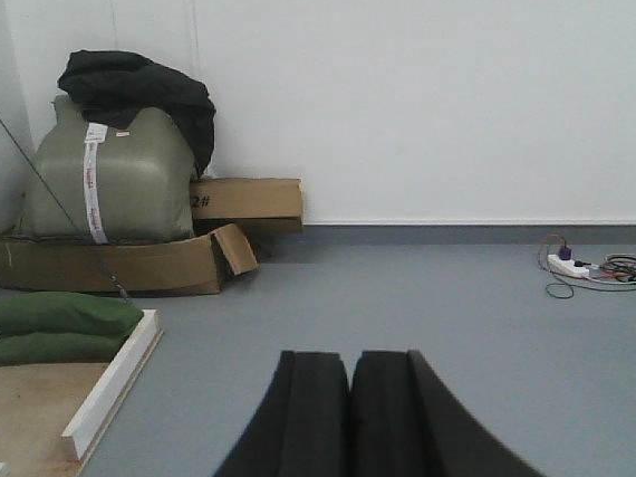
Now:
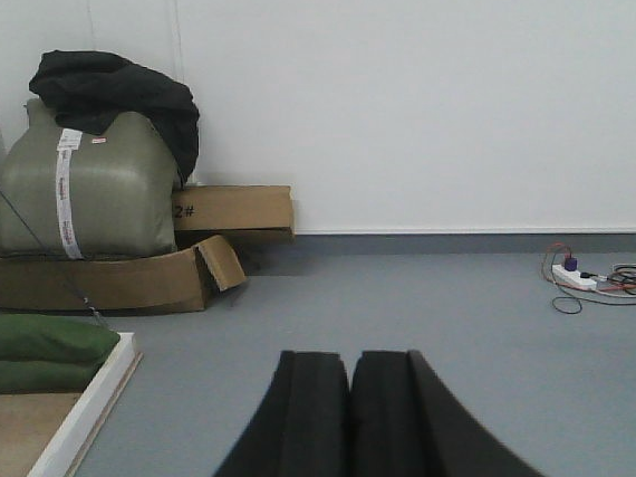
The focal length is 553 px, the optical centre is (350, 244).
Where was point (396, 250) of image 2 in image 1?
[400, 241]
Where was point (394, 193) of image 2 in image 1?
[398, 186]
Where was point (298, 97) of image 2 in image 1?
[308, 95]
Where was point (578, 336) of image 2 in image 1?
[569, 318]
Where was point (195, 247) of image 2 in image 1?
[211, 234]
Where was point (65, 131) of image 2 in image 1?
[91, 125]
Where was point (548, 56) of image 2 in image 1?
[544, 56]
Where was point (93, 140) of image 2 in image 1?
[117, 133]
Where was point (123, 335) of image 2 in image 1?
[146, 312]
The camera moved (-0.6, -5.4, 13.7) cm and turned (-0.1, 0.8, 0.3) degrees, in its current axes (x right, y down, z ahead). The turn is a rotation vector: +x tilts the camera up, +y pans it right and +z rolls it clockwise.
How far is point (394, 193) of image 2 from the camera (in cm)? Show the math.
Same point in image 1: (398, 186)
Lens distortion: small
Corrected for the turn = (398, 186) rotated by (0.1, -0.8, -0.3) degrees = (390, 185)
Disparity in y = 185 - 193 = -8 px, too small to triangulate
Depth ≈ 250.2 cm
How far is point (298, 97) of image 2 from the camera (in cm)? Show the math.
Same point in image 1: (308, 95)
Lens distortion: small
Corrected for the turn = (308, 95) rotated by (0.1, -0.8, -0.3) degrees = (299, 94)
Disparity in y = 94 - 97 = -3 px, too small to triangulate
Depth ≈ 234.2 cm
